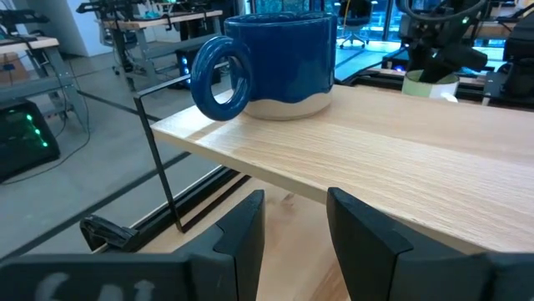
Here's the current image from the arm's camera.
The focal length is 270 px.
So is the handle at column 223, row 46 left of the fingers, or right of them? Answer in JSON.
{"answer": "left"}

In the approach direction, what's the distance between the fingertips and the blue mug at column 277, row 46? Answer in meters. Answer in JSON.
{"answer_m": 0.145}

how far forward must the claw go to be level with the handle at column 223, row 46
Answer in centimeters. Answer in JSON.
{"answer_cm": 13.2}

